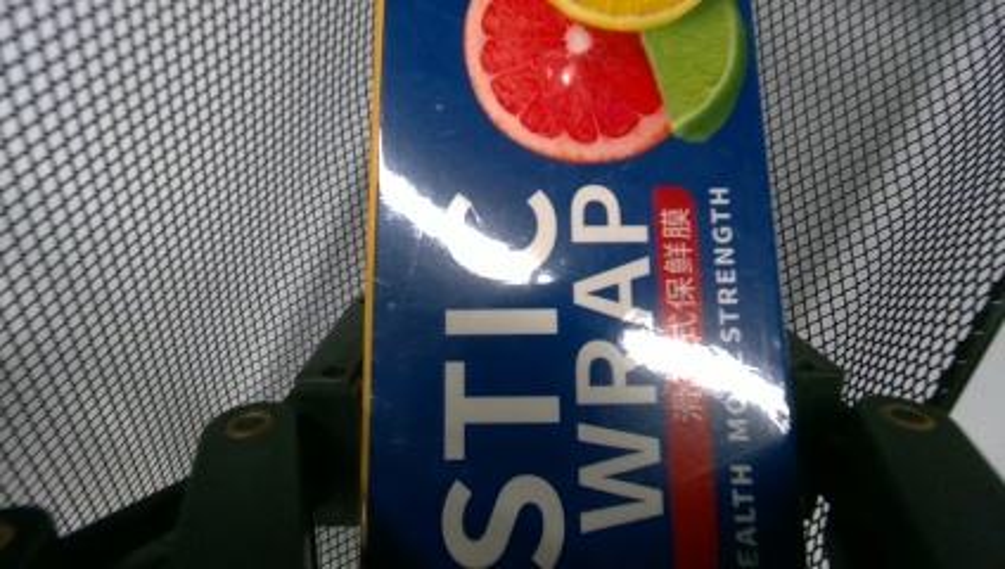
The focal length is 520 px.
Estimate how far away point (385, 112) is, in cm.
7.5
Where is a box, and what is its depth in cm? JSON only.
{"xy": [570, 295], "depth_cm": 7.0}
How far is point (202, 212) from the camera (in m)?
0.204
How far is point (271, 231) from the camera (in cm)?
19.8
